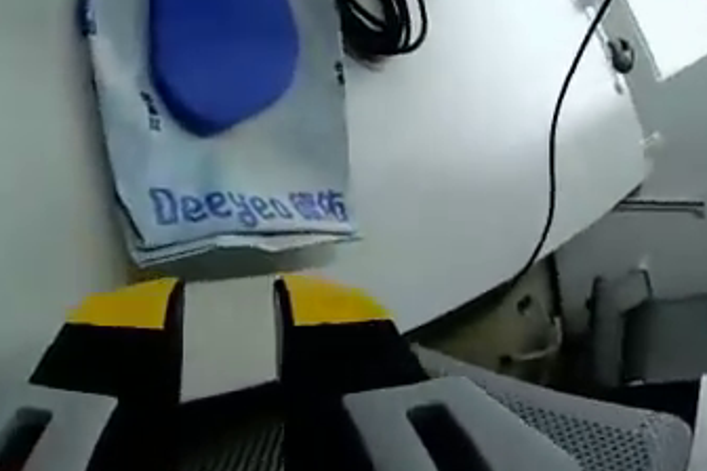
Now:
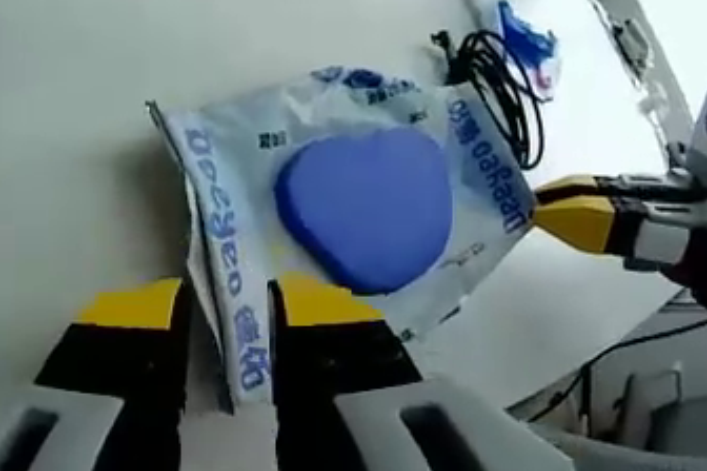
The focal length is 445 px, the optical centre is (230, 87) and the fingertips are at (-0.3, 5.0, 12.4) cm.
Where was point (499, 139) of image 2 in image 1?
[363, 23]
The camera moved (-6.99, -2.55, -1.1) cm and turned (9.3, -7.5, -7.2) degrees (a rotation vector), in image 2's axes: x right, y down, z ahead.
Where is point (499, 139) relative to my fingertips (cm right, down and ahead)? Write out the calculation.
Match in image 1: (363, 23)
Lens distortion: too large to triangulate
Depth by eye ≈ 21.3 cm
Right of the camera ≈ 14.9 cm
Down from the camera ≈ 2.9 cm
From the fingertips = (right, down, depth) - fingertips = (14.9, 2.9, 21.3) - (-0.3, 5.0, 12.4) = (15.2, -2.1, 8.9) cm
Is that point where the fingertips would close? no
